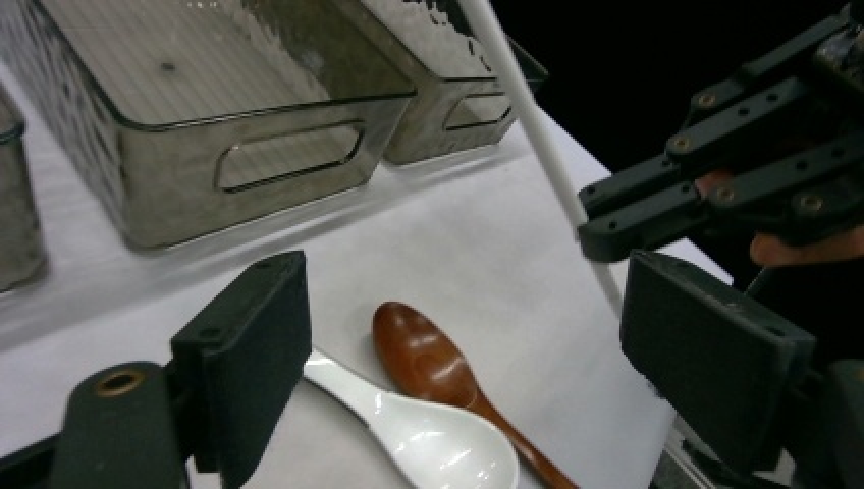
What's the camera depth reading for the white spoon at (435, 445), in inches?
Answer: 7.7 in
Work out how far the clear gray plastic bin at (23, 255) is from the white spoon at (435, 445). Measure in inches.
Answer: 7.0 in
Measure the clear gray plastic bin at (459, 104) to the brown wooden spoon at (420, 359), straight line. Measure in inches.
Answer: 7.2 in
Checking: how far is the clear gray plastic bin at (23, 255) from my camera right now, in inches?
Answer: 6.4 in
